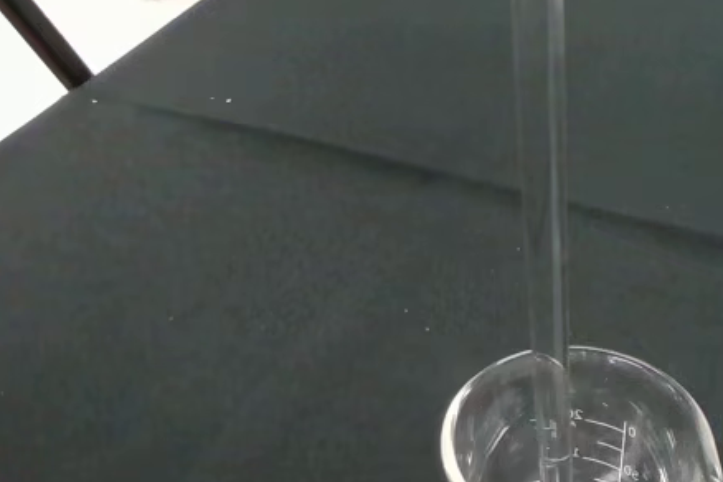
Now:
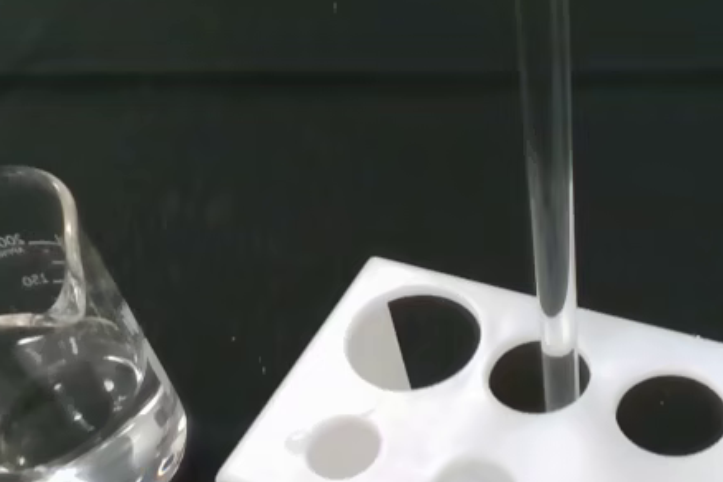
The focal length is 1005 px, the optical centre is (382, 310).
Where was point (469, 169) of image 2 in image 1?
out of view
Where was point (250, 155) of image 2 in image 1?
[701, 325]
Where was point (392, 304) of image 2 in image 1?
out of view
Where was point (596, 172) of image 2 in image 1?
out of view
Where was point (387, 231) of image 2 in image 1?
out of view
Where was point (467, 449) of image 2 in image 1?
out of view
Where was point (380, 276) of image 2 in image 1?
out of view
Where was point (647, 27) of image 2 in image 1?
out of view
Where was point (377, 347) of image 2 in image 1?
out of view
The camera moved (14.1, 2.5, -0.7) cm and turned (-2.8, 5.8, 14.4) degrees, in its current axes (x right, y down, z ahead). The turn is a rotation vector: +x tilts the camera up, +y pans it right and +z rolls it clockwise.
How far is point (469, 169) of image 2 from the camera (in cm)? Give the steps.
Same point in image 1: out of view, so can't triangulate
Depth: about 40.3 cm
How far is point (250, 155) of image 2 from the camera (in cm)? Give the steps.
Same point in image 1: (701, 325)
Lens distortion: small
Corrected for the turn = (701, 325) rotated by (2.8, -5.8, -14.4) degrees = (582, 211)
Parallax in x = 582 - 250 = 332 px
Pixels from centre = 582 - 382 = 200 px
Depth = (focal length * move right - pixels from centre * move ahead) / parallax = (1005 * 14.1 - 200 * (-0.7)) / 332 = (14170.5 - (-140)) / 332 = 14310.5 / 332 = 43.1 cm
